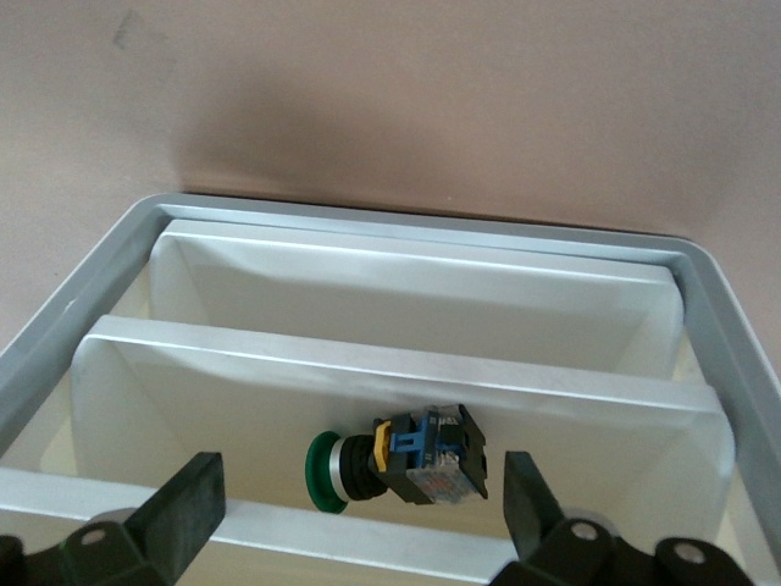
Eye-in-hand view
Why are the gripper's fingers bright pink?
They aren't pink; they're black.

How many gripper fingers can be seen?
Two gripper fingers can be seen.

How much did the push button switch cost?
The photo can't tell me what it cost.

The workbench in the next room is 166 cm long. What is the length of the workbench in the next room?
The workbench in the next room is 166 cm long.

The green-capped button located at (x=398, y=463) closer than 5 centimeters to the fingertips?
Yes

